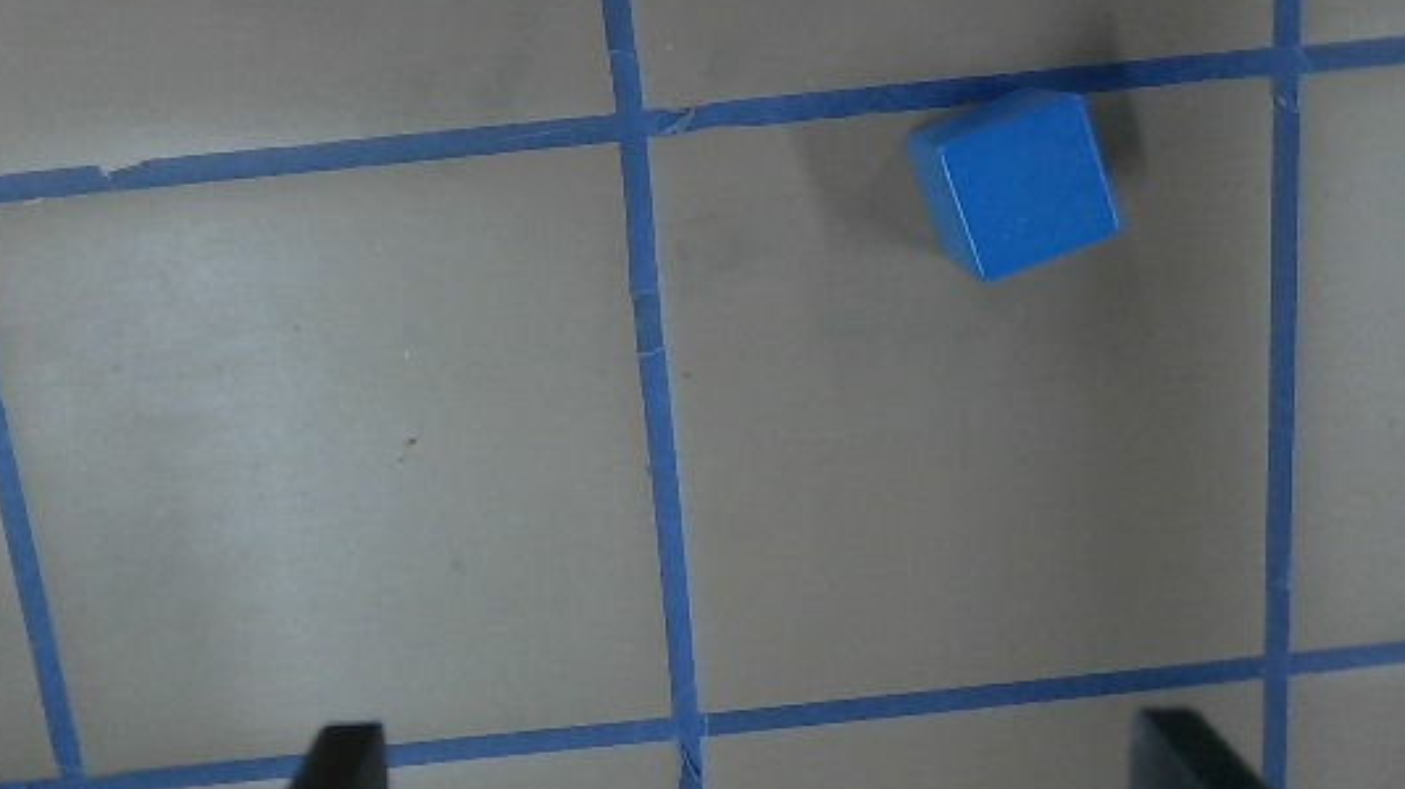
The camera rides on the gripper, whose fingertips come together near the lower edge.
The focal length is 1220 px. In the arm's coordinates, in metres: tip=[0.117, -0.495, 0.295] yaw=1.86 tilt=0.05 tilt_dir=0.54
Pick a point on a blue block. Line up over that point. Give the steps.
Blue block: pixel (1014, 185)
Where the gripper would land: (685, 346)
Error right in the picture ≈ 0.107 m
Error up in the picture ≈ 0.061 m
Picture right, in the arm's axes = (cos(yaw), sin(yaw)) = (cos(1.86), sin(1.86)) = (-0.285, 0.958)
Picture up, in the arm's axes = (-sin(yaw), cos(yaw)) = (-0.958, -0.285)
Move = error right × picture right + error up × picture up = 0.107 × (-0.285, 0.958) + 0.061 × (-0.958, -0.285) = (-0.089, 0.085) m
Goal = tip + move = (0.117, -0.495) + (-0.089, 0.085) = (0.028, -0.410) m
Length of the move = √((-0.089)² + 0.085²) = 0.123 m
Lined up to begin with (within 0.02 m)? 0.123 ≥ 0.02, so no
